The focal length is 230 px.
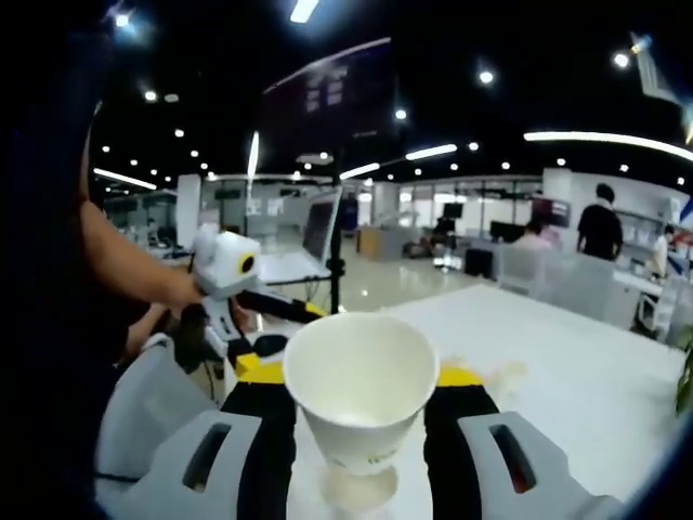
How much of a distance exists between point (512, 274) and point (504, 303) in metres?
1.121

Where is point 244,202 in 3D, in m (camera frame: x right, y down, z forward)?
(-3.256, -1.765, 5.849)

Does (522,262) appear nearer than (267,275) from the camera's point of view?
No

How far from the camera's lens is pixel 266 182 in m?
5.771

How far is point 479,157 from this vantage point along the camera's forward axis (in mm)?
4744

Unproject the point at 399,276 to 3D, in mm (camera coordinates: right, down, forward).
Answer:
(796, 255, 4407)

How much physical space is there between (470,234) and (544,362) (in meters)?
5.535

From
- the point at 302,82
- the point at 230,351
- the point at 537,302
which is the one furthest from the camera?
the point at 537,302

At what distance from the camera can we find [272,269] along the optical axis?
69.5 centimetres

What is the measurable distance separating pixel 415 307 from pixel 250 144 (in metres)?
5.163

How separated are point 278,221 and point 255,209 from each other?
0.792m

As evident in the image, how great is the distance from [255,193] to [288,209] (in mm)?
1109

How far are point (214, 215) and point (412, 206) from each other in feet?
18.320

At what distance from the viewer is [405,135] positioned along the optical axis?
402.1 centimetres

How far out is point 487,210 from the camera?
5.046 m

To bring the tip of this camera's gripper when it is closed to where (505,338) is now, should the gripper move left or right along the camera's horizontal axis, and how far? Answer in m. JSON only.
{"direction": "right", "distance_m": 0.422}

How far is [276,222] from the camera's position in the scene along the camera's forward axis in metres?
6.024

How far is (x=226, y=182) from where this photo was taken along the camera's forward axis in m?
5.627

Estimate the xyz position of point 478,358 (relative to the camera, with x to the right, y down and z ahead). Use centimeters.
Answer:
(29.5, 23.2, 47.7)

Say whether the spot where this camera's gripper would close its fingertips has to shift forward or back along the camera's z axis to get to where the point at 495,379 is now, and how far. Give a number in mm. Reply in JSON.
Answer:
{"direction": "forward", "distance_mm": 161}

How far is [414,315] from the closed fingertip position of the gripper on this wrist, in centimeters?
64.4

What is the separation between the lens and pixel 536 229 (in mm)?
1907

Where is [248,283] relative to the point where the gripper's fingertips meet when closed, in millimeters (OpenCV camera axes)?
(-157, -29, 153)

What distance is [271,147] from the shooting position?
729 millimetres

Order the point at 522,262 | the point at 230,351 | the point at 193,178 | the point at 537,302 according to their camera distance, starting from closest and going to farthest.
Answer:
the point at 230,351 → the point at 537,302 → the point at 522,262 → the point at 193,178

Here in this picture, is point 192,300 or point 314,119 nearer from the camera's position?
point 192,300
